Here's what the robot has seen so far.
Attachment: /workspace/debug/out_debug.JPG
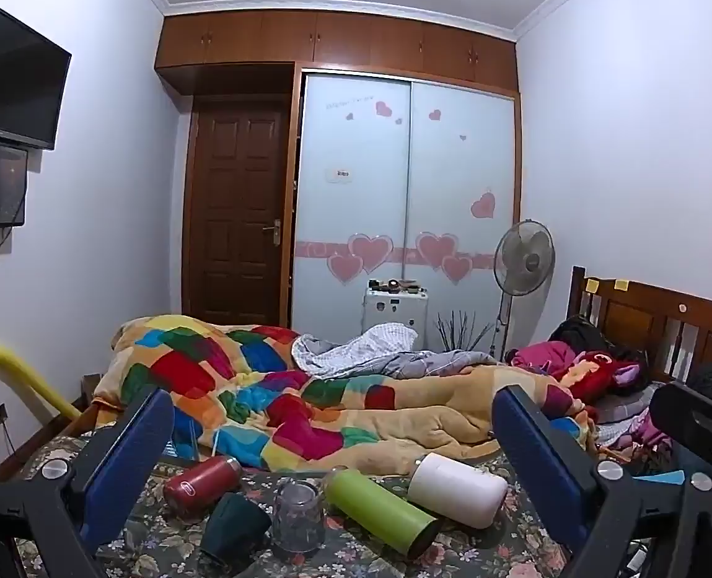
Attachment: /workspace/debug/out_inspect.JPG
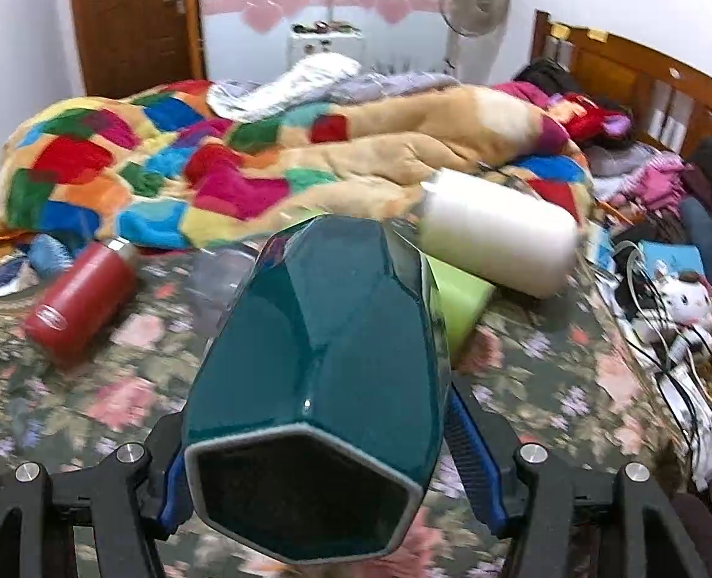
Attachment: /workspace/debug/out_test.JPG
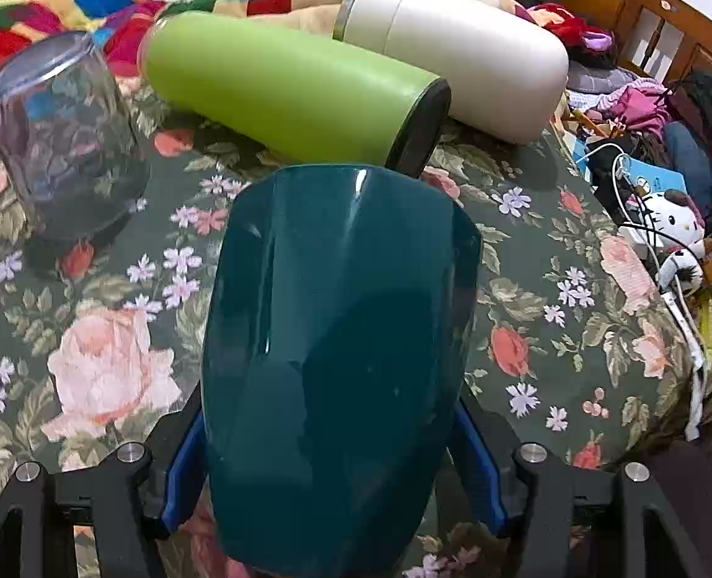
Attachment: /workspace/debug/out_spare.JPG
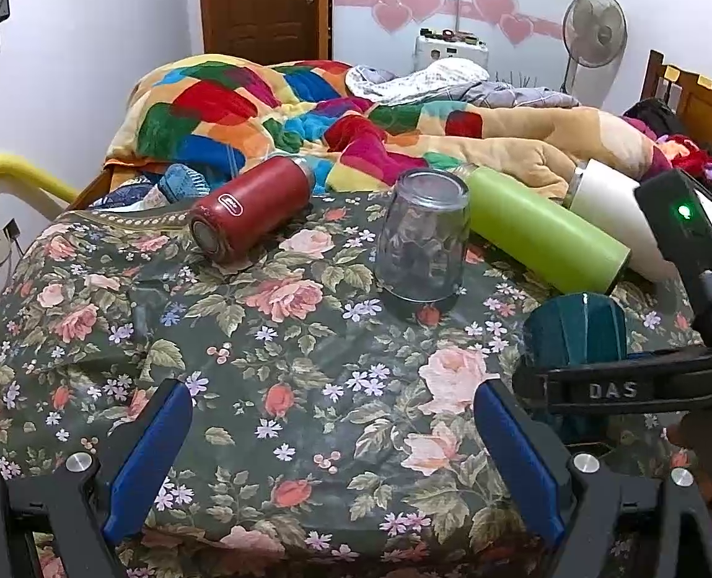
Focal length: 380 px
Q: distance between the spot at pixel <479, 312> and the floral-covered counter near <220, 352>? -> 19.0 cm
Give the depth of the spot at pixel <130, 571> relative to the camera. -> 16.6 cm
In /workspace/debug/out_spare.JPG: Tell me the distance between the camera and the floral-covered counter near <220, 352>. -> 24.6 cm
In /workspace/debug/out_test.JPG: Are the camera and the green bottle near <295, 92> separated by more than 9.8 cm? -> yes
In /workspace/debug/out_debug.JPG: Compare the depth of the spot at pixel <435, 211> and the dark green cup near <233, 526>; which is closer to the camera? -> the dark green cup near <233, 526>
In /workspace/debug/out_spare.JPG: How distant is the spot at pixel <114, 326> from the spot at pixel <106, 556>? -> 30.8 cm
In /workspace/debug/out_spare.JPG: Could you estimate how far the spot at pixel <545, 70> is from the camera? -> 177.0 cm
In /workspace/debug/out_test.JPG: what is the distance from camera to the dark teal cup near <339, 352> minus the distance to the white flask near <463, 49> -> -10.1 cm
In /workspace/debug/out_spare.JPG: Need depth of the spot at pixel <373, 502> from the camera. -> 18.0 cm
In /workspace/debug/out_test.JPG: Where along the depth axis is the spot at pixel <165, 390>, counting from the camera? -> 11.5 cm
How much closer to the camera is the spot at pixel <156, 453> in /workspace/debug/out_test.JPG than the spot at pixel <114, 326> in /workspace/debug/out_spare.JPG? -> 22.3 cm
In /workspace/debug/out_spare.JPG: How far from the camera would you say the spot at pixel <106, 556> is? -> 4.3 cm
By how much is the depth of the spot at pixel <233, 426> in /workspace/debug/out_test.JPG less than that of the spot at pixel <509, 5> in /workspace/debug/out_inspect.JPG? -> 131.0 cm
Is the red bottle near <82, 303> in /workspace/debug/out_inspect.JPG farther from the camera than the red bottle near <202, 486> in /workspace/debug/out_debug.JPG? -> no
